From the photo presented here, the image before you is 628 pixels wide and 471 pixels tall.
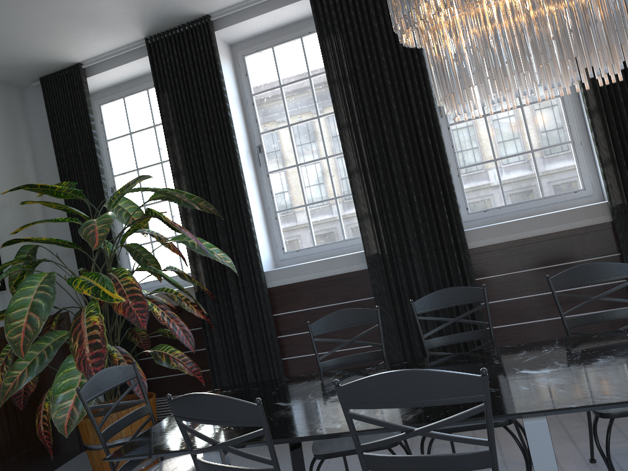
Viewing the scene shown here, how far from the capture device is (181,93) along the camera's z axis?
4.44 m

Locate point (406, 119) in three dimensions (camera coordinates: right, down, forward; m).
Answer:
(0.67, -0.83, 3.91)

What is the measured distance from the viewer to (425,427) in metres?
1.44

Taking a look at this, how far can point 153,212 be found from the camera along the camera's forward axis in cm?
358

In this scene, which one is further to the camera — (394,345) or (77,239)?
(77,239)

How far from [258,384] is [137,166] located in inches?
118

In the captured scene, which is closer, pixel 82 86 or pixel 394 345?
pixel 394 345

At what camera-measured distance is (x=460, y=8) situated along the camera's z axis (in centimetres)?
198

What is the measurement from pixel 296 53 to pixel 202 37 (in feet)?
2.55

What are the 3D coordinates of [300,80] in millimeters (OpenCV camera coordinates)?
(-117, -1295, 4545)

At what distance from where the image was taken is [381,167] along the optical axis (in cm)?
394

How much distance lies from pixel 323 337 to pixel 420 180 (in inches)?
54.9

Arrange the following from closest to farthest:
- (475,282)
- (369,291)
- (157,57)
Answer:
(475,282) → (369,291) → (157,57)

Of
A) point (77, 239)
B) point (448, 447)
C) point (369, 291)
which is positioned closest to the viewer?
point (448, 447)

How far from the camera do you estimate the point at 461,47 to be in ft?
6.42

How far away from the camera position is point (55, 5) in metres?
3.71

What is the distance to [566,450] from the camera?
2926 millimetres

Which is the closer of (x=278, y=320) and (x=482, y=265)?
(x=482, y=265)

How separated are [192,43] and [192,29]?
0.37 ft

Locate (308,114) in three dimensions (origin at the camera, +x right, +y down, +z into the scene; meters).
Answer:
(-0.05, -1.01, 4.56)

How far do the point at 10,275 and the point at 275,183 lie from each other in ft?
7.09

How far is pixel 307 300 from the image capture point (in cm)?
425

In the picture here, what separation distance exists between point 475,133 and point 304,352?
6.98ft
